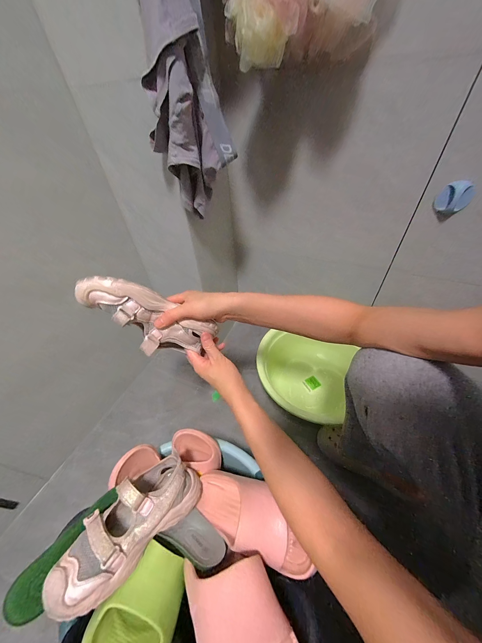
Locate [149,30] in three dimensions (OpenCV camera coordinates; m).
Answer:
(-0.130, -0.415, 0.331)

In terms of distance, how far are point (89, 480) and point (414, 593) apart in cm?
72.0

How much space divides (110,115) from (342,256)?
2.087 feet

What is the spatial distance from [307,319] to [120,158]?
1.731 ft

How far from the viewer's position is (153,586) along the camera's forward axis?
1.121 ft

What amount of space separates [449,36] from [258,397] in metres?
0.83

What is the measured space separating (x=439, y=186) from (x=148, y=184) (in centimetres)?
62.1

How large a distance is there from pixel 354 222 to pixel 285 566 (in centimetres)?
71.4

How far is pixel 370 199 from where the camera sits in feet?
1.78

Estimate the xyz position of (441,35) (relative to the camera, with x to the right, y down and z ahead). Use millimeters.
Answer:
(300, -428, 347)

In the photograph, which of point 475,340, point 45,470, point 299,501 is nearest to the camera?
point 475,340

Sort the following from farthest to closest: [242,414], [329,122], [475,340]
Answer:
[329,122] > [242,414] > [475,340]

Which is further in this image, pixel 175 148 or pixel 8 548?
pixel 8 548

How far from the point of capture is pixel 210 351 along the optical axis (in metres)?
0.41

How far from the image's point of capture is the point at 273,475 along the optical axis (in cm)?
30.8

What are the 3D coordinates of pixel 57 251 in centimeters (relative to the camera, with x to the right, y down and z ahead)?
(-39.7, -15.1, 50.2)

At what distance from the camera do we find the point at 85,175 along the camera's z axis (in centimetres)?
53.7

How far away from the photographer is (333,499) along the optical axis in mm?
290

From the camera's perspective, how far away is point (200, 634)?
0.890ft

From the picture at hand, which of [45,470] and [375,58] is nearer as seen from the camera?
[375,58]

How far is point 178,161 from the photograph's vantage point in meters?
0.41

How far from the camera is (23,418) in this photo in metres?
0.56
